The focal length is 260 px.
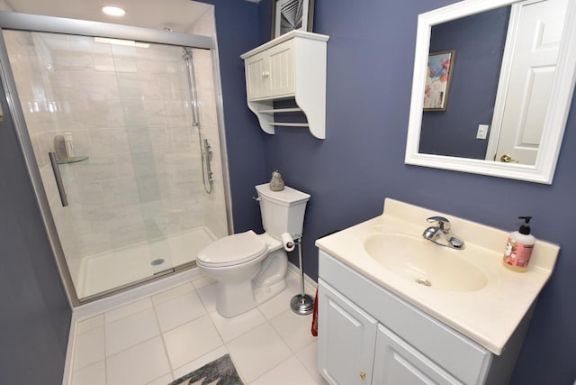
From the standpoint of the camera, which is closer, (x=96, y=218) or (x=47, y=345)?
(x=47, y=345)

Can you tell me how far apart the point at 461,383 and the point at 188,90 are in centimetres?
284

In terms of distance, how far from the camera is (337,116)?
1.54 meters

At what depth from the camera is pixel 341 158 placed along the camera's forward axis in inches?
62.2

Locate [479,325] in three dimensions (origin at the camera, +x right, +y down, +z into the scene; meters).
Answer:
(0.50, 0.34, 0.67)

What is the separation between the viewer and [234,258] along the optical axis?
169cm

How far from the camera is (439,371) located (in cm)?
76

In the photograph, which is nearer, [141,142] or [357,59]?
[357,59]

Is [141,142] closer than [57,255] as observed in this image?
No

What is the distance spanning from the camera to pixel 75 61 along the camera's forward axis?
6.96 feet

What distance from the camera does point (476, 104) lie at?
1.00 m

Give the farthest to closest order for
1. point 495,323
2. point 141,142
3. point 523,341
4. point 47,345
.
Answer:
point 141,142
point 47,345
point 523,341
point 495,323

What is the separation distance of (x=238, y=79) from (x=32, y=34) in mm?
1387

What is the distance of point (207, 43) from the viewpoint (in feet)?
6.42

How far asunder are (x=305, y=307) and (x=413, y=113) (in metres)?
1.47

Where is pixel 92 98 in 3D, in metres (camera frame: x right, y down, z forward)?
(-1.71, -0.82, 2.25)

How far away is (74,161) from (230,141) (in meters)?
1.34

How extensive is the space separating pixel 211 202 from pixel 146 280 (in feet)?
3.10

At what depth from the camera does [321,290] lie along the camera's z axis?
119 centimetres

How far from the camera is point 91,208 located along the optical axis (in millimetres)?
2436

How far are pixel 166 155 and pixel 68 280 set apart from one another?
134 cm

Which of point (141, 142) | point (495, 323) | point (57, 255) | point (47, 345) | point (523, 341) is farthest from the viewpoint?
point (141, 142)

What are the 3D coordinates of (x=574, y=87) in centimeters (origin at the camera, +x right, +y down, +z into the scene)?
(86, -31, 77)
